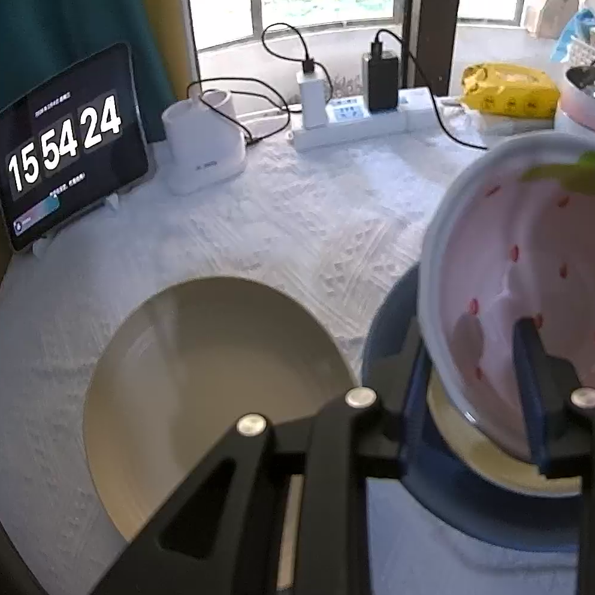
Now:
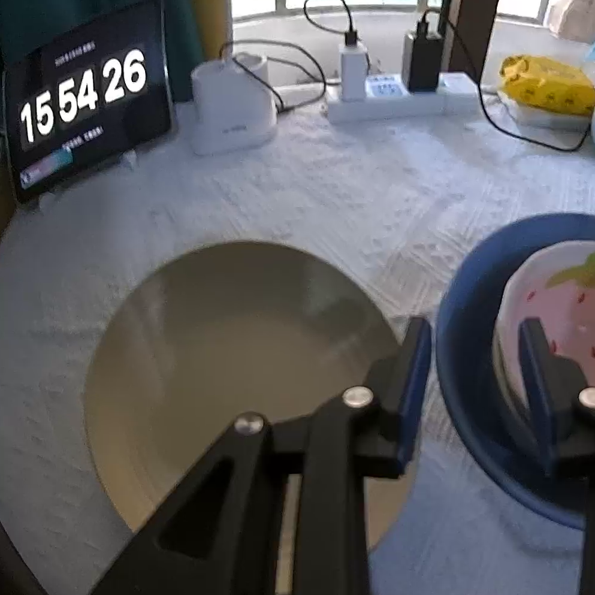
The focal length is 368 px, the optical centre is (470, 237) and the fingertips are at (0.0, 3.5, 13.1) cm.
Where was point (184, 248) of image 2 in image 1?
[164, 285]
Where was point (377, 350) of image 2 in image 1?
[332, 374]
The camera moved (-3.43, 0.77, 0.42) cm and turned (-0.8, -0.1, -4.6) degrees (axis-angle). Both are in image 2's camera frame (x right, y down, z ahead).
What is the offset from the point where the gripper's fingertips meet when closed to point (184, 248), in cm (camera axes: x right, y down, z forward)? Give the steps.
Match in image 1: (164, 285)
Lens distortion: too large to triangulate
Estimated depth ≈ 22.6 cm
Right of the camera ≈ -22.7 cm
Down from the camera ≈ 0.8 cm
From the fingertips = (right, down, depth) - fingertips = (-22.7, 0.8, 22.6) - (0.0, 3.5, 13.1) = (-22.7, -2.7, 9.5) cm
Between the fingers? no
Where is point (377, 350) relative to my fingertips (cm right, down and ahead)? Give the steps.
Match in image 1: (332, 374)
Lens distortion: too large to triangulate
Estimated depth ≈ 18.3 cm
Right of the camera ≈ -4.9 cm
Down from the camera ≈ 5.9 cm
From the fingertips = (right, down, depth) - fingertips = (-4.9, 5.9, 18.3) - (0.0, 3.5, 13.1) = (-4.9, 2.4, 5.2) cm
Between the fingers? no
